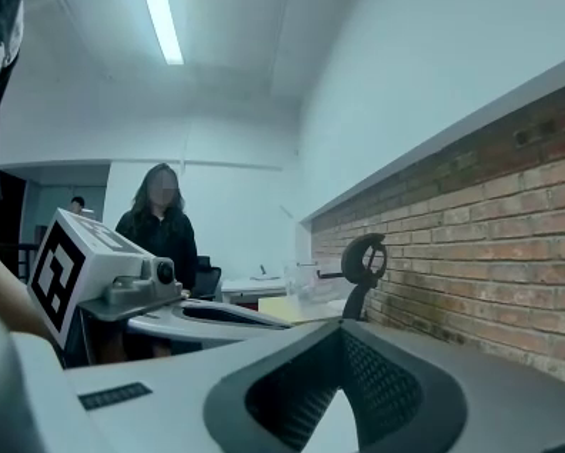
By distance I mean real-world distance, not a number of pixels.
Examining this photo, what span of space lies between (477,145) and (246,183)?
102.37 inches

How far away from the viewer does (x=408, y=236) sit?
2.649 feet

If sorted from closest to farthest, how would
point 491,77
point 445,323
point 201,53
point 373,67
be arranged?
point 491,77 < point 445,323 < point 373,67 < point 201,53

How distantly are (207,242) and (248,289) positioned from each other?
3.104 feet

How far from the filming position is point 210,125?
2.82 metres

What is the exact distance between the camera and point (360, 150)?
1006mm

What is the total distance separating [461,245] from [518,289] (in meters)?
0.23

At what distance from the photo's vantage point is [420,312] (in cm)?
71.2

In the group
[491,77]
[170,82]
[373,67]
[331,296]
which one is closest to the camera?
[491,77]

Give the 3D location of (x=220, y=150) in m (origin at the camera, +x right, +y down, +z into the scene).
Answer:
(-0.834, -0.972, 2.814)

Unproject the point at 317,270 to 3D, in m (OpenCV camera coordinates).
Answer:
(0.188, 0.248, 1.185)

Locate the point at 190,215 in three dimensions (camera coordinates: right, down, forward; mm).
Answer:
(-1153, -138, 2741)

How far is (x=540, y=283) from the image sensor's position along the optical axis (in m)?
0.27

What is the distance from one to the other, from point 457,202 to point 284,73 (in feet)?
8.56

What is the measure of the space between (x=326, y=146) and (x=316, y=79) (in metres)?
1.04

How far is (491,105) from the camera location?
1.003 ft

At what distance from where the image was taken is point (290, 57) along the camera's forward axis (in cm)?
208.6

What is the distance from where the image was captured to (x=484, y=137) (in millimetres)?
423

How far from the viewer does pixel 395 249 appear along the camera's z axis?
2.950 feet

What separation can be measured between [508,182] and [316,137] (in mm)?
1758

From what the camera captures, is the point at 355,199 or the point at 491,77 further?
the point at 355,199

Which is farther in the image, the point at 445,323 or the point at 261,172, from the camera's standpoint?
the point at 261,172

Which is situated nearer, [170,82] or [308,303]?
[308,303]
